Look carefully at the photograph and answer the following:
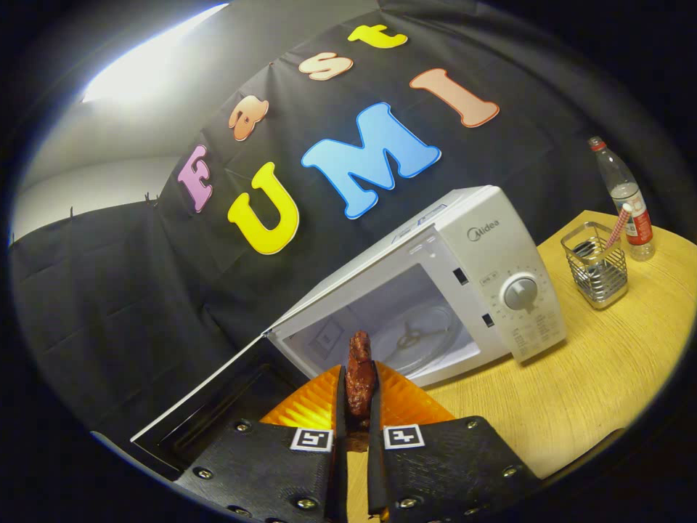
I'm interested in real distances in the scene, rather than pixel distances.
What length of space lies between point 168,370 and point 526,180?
1455 mm

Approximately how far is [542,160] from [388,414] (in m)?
0.751

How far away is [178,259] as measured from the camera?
990mm

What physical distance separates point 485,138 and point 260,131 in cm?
78.0

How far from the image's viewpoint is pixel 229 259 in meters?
0.902

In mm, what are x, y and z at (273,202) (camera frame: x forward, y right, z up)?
(778, -262, 237)

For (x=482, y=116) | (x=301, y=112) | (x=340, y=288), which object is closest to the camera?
(x=340, y=288)

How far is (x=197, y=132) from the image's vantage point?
0.877 metres

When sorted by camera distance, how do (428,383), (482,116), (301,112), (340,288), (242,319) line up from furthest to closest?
(242,319) > (301,112) > (482,116) > (428,383) > (340,288)

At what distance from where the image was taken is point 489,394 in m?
0.216

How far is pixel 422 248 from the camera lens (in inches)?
8.33

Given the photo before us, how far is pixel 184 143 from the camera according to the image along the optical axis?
3.055 ft

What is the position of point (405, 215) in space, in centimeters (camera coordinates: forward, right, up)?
(63.6, 15.7, 14.8)

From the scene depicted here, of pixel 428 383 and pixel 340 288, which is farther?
pixel 428 383

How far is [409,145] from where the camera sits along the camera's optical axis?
581 mm

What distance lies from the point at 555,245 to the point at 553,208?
0.168 meters

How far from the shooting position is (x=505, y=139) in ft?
1.547

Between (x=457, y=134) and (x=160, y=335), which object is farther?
(x=160, y=335)

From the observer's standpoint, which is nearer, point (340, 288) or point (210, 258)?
point (340, 288)

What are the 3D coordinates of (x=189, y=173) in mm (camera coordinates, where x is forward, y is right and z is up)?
(929, -808, 516)

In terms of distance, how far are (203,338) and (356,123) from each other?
3.703 ft

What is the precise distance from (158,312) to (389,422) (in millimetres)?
1131

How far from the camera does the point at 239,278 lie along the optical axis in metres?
0.902
